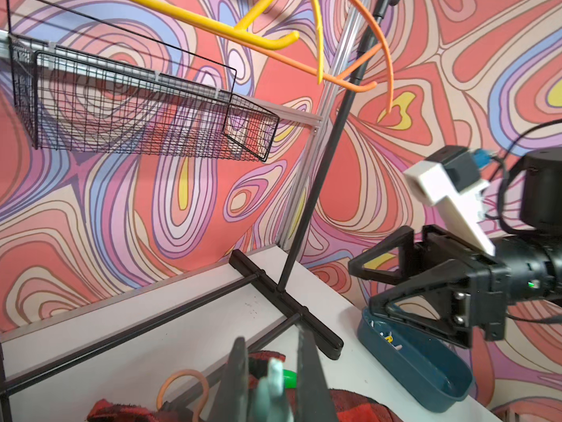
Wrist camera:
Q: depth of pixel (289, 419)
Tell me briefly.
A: It's 6.4 cm away.
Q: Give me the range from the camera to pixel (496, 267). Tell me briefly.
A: Its depth is about 23.8 cm.
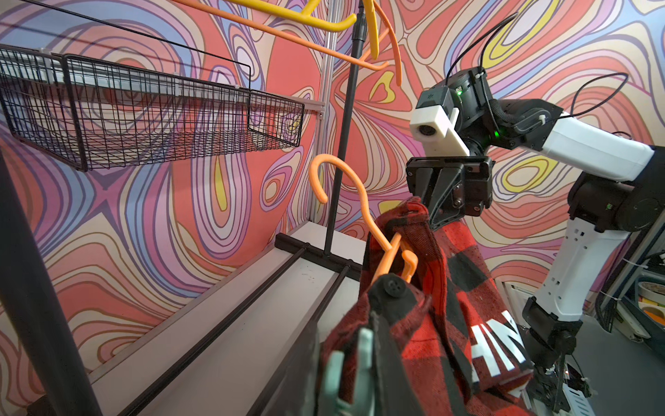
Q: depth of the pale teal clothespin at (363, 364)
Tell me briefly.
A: It's 8.2 cm away.
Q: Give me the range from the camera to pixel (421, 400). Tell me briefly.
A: Its depth is about 12.9 cm.
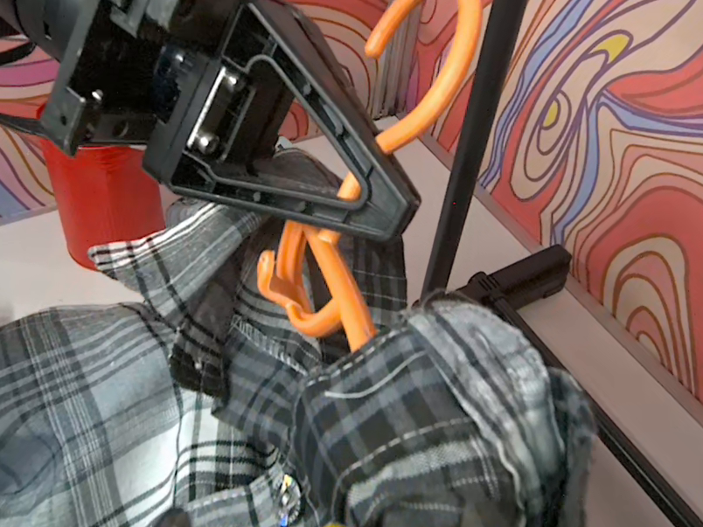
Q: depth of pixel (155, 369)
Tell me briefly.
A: It's 22.5 cm away.
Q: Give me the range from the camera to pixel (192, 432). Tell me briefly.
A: Its depth is about 21.3 cm.
